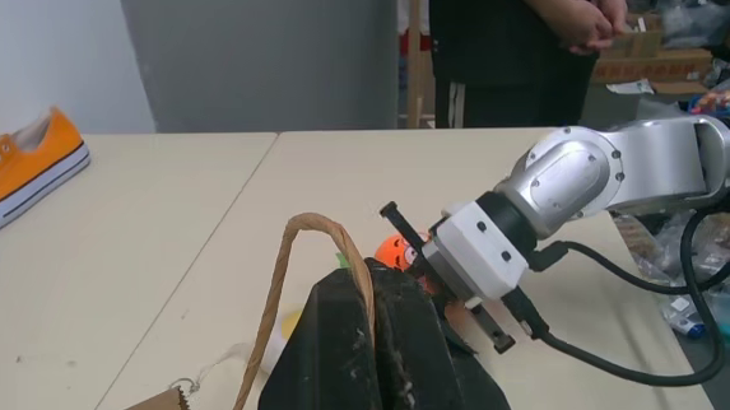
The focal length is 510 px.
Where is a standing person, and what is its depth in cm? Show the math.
Position in the image: (526, 13)
Edge pixels: (431, 32), (622, 32)
Apparent size = 622 - 431 = 191 px
Actual size ~ 32.6 cm
Distance = focal length * actual size / apparent size = 510 * 32.6 / 191 = 87.0 cm
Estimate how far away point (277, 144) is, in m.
0.675
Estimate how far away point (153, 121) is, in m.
1.029
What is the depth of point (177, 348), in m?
0.375
